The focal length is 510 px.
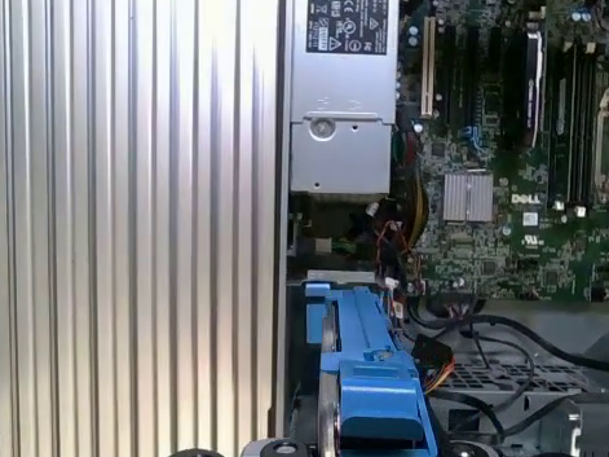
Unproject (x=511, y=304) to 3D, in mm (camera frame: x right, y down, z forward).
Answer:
(196, 72, 475)

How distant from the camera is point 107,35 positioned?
1.658ft

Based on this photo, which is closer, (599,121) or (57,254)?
(599,121)

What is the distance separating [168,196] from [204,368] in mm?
173

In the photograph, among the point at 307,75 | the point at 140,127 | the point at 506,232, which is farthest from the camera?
the point at 140,127

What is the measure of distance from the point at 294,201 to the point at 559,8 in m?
0.318

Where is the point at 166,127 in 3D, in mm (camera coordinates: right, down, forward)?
(-133, -97, 505)

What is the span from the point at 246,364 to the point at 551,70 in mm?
398

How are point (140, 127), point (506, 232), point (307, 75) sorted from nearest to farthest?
point (307, 75)
point (506, 232)
point (140, 127)

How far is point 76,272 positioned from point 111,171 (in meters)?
0.106

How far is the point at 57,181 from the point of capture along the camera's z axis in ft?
1.687

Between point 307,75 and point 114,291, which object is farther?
point 114,291

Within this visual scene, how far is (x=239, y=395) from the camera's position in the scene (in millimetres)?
505

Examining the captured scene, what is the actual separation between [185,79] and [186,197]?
0.113m

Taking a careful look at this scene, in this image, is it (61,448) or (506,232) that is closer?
(506,232)

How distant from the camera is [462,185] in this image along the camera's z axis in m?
0.465

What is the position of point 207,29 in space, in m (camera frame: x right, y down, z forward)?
(-0.092, -0.190, 0.505)

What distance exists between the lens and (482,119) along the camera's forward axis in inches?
18.50

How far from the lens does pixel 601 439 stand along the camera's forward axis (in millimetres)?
380

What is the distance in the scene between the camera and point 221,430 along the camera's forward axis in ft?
1.655

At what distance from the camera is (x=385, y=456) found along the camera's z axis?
0.350ft

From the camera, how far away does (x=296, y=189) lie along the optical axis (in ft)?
1.083

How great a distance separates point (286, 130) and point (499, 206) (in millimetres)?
241
